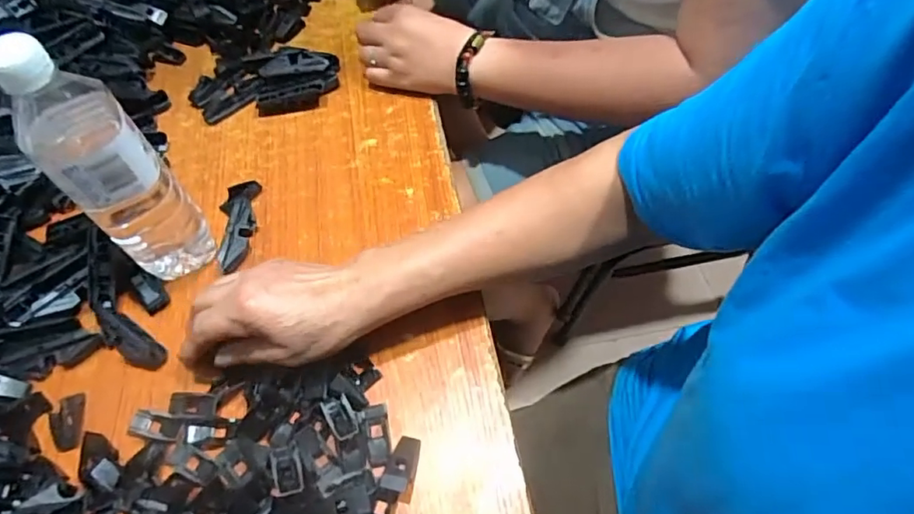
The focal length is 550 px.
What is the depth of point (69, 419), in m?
0.410
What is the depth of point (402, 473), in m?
0.361
